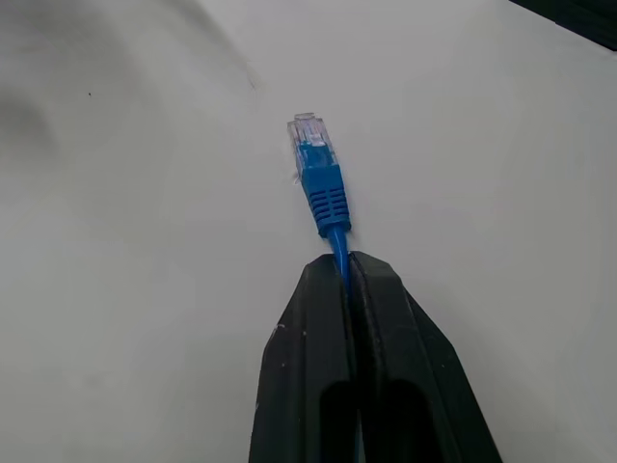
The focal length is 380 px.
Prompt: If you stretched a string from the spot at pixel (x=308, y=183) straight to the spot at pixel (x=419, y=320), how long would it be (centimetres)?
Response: ~5.6 cm.

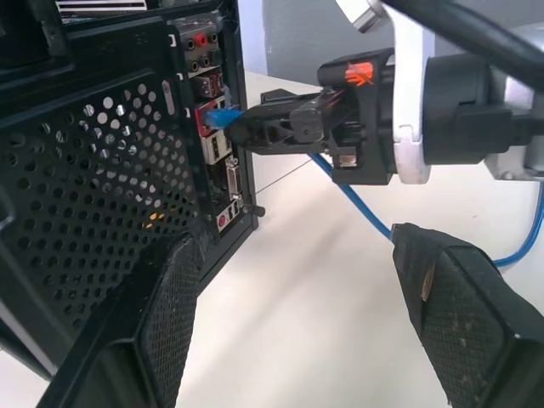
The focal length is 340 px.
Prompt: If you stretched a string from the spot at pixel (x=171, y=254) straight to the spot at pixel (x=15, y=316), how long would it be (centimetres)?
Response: ~10.8 cm.

